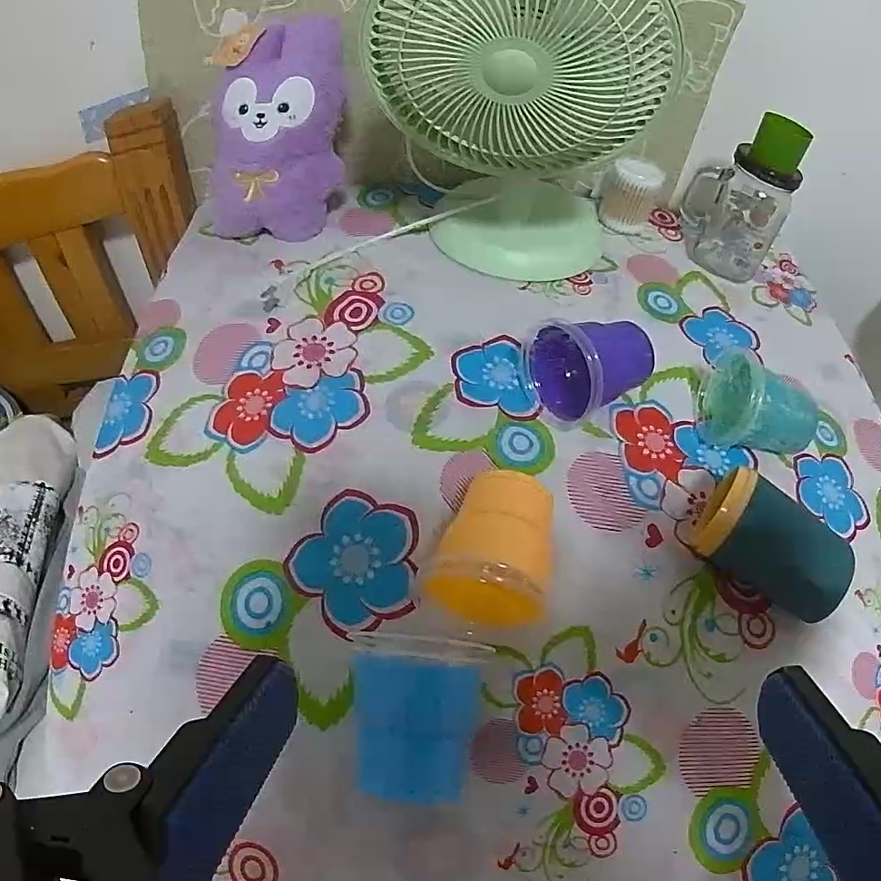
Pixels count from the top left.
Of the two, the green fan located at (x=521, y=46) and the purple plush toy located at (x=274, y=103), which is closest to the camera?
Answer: The green fan.
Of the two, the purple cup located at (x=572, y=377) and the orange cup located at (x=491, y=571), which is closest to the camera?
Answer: The orange cup.
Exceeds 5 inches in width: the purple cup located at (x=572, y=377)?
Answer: Nope.
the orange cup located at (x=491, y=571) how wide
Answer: Best guess: 5.8 centimeters.
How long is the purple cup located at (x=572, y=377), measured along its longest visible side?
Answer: About 9.2 centimeters, I think.
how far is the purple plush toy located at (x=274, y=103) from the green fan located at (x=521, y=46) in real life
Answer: Approximately 25.2 centimeters.
